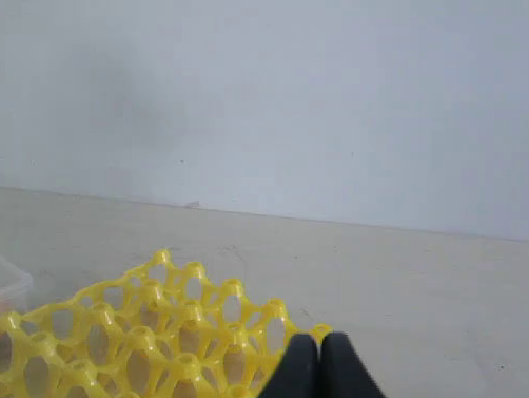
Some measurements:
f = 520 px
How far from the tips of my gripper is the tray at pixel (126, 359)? 31.6 centimeters
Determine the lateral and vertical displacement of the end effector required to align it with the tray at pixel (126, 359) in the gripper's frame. left by 14.5 centimeters; down by 15.4 centimeters
